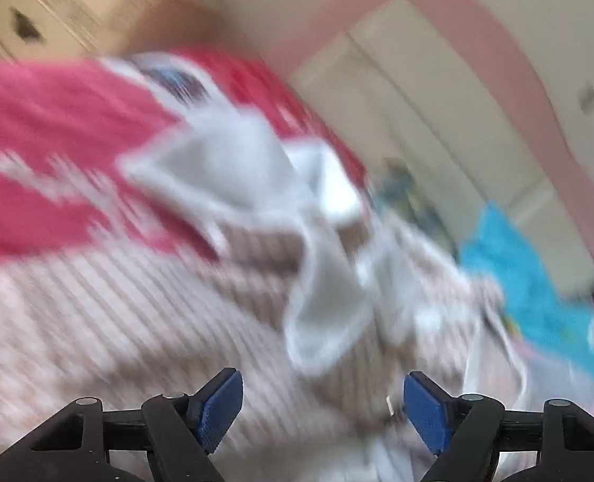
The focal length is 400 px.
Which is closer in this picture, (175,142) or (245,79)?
(175,142)

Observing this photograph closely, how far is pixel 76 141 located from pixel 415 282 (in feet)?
1.07

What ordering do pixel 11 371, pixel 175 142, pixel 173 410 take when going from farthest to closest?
pixel 175 142 > pixel 11 371 > pixel 173 410

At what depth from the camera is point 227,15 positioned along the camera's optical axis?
958 millimetres

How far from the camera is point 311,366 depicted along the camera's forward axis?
0.733 ft

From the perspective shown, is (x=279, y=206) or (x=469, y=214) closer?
(x=279, y=206)

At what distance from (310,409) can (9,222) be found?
209 millimetres

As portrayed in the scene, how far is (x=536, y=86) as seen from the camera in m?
0.84

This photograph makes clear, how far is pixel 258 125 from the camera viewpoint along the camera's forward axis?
35.8 centimetres

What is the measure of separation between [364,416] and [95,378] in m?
0.20

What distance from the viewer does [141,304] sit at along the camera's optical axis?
0.570ft

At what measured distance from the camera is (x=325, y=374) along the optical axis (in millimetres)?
230

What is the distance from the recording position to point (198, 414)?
8.7 cm

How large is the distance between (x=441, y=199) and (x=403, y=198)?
0.694ft

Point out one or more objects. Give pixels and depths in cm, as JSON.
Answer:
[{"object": "turquoise cloth", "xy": [524, 265], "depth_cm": 58.4}, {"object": "red patterned bedspread", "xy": [4, 149], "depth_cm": 20.7}, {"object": "striped garment", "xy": [121, 308], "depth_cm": 16.3}]

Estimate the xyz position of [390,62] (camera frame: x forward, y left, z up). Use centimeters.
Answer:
(86.8, -21.5, 43.6)

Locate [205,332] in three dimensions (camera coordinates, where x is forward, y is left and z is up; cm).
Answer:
(19.2, 4.7, -4.5)

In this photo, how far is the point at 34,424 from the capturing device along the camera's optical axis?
0.316 feet
